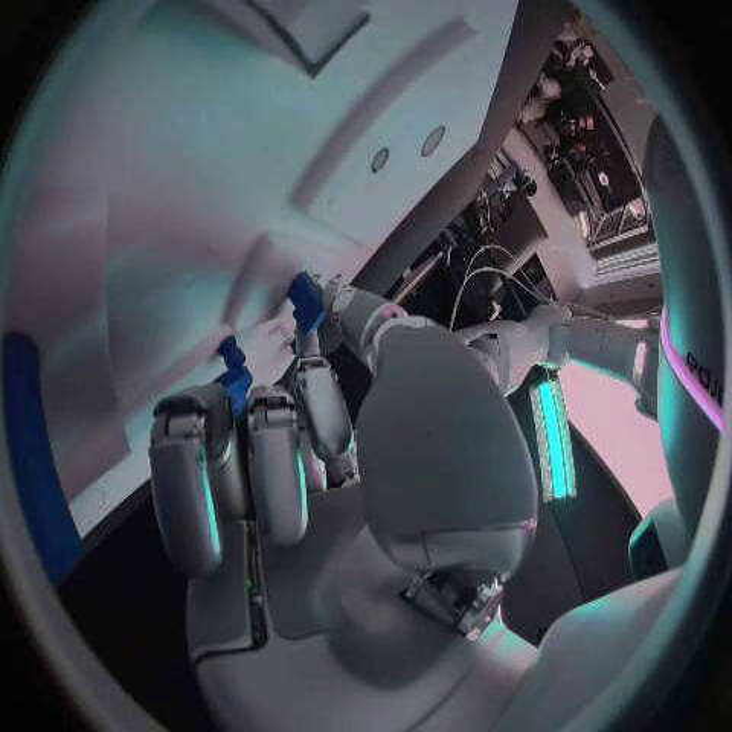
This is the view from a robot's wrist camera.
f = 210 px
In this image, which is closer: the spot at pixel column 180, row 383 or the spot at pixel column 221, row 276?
the spot at pixel column 221, row 276

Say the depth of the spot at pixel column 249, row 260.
~8.1 cm

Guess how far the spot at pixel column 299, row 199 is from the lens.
~7.6 cm

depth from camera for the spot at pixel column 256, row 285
~9.1 cm

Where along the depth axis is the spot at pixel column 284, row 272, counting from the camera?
~10.3 cm

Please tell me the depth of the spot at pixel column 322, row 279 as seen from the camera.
~15.1 cm

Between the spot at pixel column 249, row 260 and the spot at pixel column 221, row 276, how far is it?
~1.4 cm

